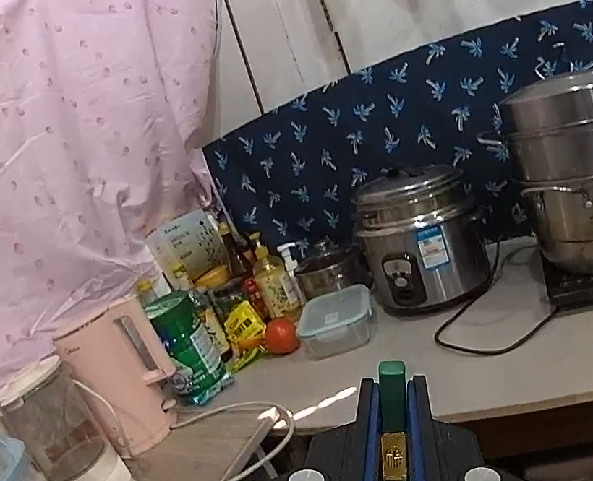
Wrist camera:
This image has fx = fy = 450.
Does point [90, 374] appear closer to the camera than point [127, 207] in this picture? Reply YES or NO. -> YES.
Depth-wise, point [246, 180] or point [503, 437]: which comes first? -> point [503, 437]
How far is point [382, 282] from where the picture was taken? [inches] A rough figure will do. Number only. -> 33
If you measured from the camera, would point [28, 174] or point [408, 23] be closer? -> point [28, 174]
